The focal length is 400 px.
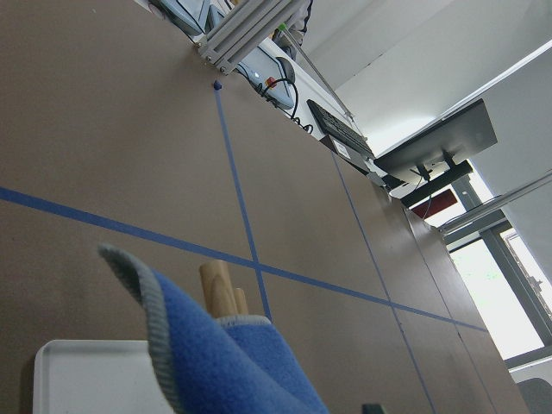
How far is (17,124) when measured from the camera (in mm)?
323

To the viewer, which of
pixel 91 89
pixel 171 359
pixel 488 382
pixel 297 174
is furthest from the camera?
pixel 488 382

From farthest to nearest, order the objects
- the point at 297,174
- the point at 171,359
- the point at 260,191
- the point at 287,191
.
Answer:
the point at 297,174 → the point at 287,191 → the point at 260,191 → the point at 171,359

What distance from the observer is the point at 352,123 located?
1837 millimetres

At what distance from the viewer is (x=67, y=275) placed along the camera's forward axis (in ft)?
0.95

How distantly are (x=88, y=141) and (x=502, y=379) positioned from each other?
1.27 metres

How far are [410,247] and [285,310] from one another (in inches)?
28.07

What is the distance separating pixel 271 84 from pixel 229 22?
44.3 centimetres

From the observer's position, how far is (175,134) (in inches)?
19.42

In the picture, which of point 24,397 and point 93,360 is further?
point 93,360

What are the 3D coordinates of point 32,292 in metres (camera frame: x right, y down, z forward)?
(-0.162, 0.055, 0.266)

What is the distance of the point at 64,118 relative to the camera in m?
0.36

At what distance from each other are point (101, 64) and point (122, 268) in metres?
0.38

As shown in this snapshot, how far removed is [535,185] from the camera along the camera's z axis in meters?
1.36

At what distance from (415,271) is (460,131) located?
0.43m

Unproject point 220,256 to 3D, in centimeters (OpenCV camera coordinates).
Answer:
(-6.1, 5.2, 43.9)

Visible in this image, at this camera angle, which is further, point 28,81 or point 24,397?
point 28,81

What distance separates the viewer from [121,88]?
0.46 meters

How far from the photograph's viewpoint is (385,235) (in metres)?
0.97

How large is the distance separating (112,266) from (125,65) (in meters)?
0.40

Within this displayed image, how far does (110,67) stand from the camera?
45.8cm

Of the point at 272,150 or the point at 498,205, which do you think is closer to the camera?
the point at 272,150

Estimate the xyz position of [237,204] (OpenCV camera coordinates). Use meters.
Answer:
(-0.050, -0.006, 0.520)
